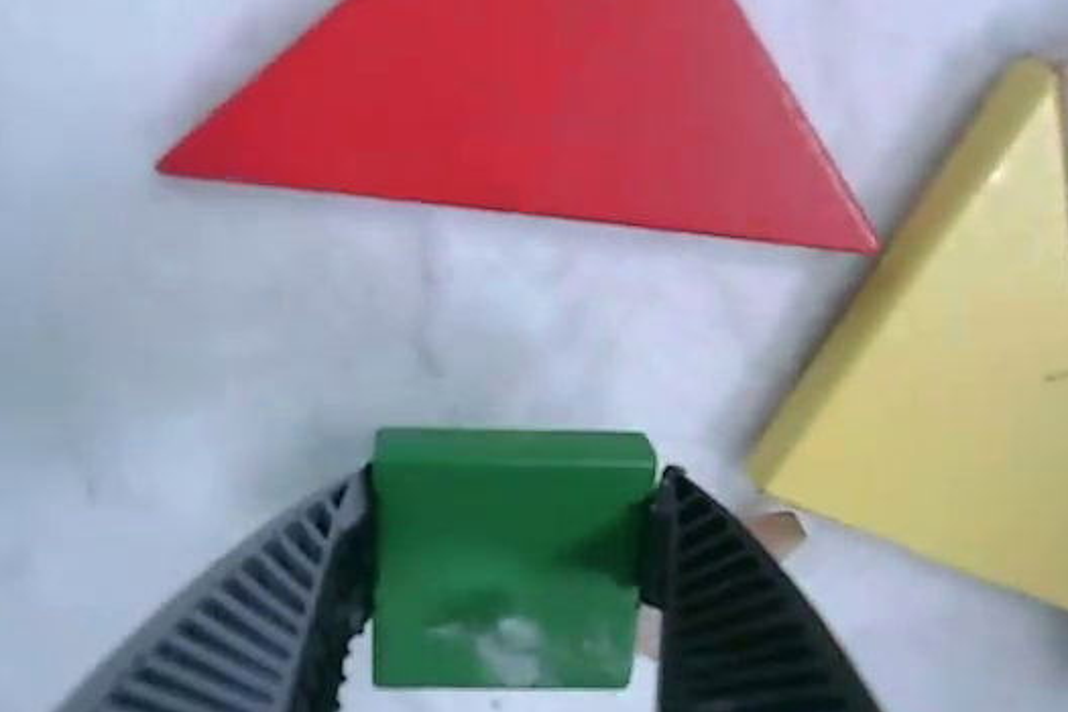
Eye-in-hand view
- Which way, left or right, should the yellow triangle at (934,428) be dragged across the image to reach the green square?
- Left
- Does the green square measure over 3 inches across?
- Nope
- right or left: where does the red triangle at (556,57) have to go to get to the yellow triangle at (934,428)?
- Right
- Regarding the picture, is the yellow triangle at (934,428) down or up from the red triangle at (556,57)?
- Down
